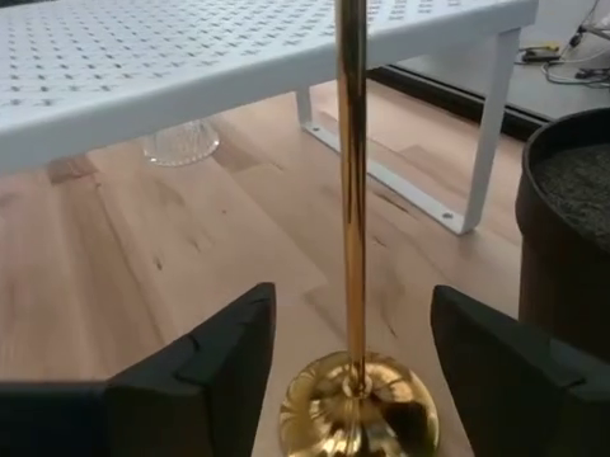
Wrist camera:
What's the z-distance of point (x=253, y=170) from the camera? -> About 35.8 centimeters.
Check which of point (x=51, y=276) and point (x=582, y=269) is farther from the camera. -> Point (x=51, y=276).
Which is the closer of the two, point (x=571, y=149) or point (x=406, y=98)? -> Point (x=571, y=149).
